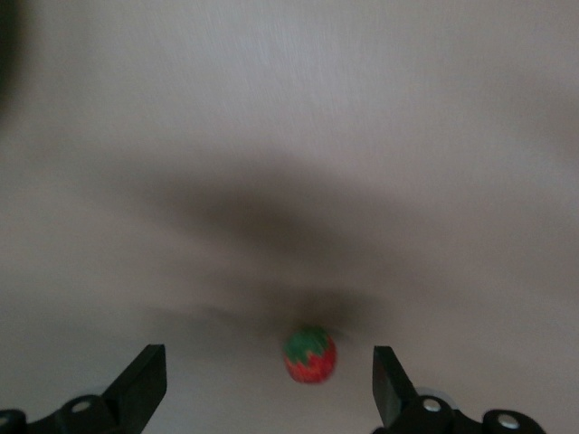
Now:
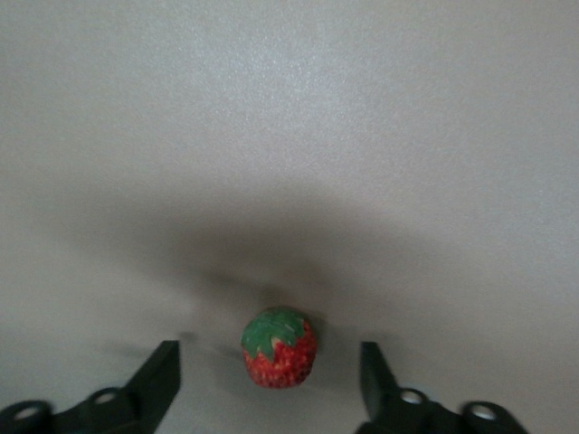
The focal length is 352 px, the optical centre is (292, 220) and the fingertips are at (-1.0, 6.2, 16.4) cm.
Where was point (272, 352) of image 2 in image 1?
[307, 361]
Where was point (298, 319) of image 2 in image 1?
[323, 336]
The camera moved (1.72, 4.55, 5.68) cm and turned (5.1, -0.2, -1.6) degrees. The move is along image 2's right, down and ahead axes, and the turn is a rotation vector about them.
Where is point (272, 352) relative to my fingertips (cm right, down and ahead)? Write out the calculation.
Match in image 1: (307, 361)
Lens distortion: small
With the camera's turn undone = (307, 361) rotated by (-5.1, 0.2, 1.6) degrees = (304, 399)
Parallax in y = 399 - 352 = 47 px
Pixels from centre = 399 - 220 = 179 px
Depth = (focal length × move down - pixels from centre × move ahead) / parallax = (352 × 4.55 - 179 × 5.68) / 47 = (1601.6 - 1016.72) / 47 = 584.88 / 47 = 12.4 cm
Right of the camera = (x - centre x) × depth / focal length = (272 - 292) × 12.4 / 352 = -0.7 cm
Down from the camera = (y - centre y) × depth / focal length = (352 - 220) × 12.4 / 352 = 4.6 cm
Offset = (right, down, depth) - fingertips = (-0.7, 4.6, 12.4) - (-1.0, 6.2, 16.4) = (0.3, -1.6, -4.0) cm
Would the fingertips close on that exact spot? no
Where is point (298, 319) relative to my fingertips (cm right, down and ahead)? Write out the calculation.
Match in image 1: (323, 336)
Lens distortion: small
With the camera's turn undone = (323, 336) rotated by (-5.1, 0.2, 1.6) degrees = (322, 373)
Parallax in y = 373 - 319 = 54 px
Pixels from centre = 373 - 220 = 153 px
Depth = (focal length × move down - pixels from centre × move ahead) / parallax = (352 × 4.55 - 153 × 5.68) / 54 = (1601.6 - 869.04) / 54 = 732.56 / 54 = 13.6 cm
Right of the camera = (x - centre x) × depth / focal length = (298 - 292) × 13.6 / 352 = 0.2 cm
Down from the camera = (y - centre y) × depth / focal length = (319 - 220) × 13.6 / 352 = 3.8 cm
Offset = (right, down, depth) - fingertips = (0.2, 3.8, 13.6) - (-1.0, 6.2, 16.4) = (1.2, -2.4, -2.8) cm
Would the fingertips close on that exact spot? no
